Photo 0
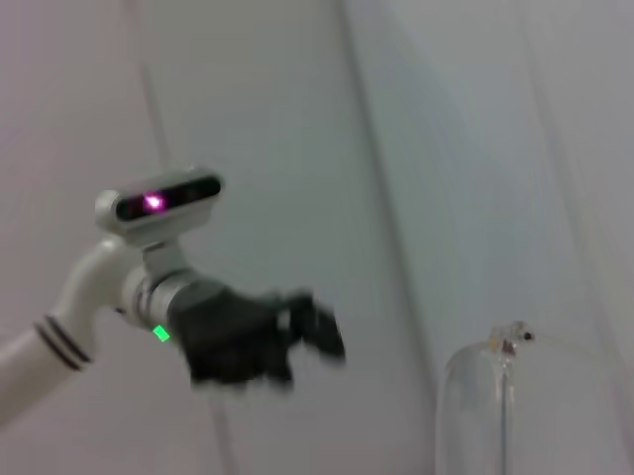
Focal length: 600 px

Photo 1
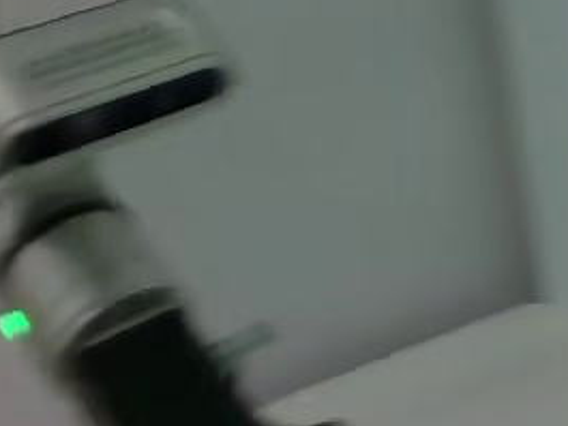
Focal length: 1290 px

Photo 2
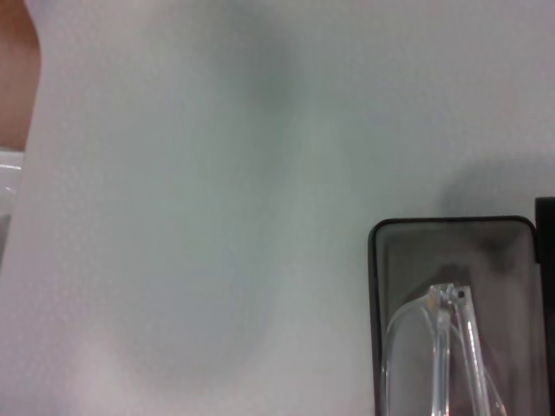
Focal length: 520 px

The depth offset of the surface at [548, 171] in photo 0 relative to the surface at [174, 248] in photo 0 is 14.3 cm.
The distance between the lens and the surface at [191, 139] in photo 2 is 23.8 cm.
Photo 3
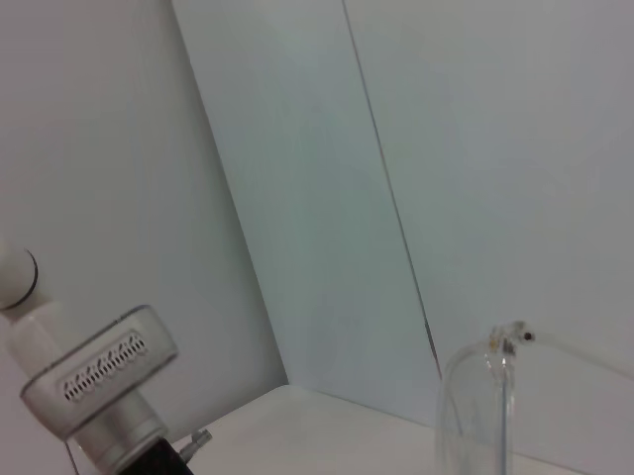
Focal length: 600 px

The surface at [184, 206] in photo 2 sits 23.5 cm from the camera.
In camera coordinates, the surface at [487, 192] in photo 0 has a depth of 79.2 cm.
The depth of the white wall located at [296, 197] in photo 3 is 86.0 cm.
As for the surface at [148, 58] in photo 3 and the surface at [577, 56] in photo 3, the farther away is the surface at [148, 58] in photo 3.
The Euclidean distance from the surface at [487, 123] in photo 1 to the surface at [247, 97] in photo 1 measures 20.3 cm.
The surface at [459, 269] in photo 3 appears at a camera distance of 65.0 cm.
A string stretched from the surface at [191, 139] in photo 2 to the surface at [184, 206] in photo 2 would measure 3.1 cm.
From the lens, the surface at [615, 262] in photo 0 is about 61.6 cm away.
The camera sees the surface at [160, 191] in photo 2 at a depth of 23.6 cm.
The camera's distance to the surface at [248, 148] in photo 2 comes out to 23.8 cm.
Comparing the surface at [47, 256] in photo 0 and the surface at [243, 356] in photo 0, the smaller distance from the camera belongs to the surface at [243, 356] in photo 0.
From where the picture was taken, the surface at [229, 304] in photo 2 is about 23.1 cm away.
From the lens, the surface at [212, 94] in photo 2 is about 24.0 cm away.
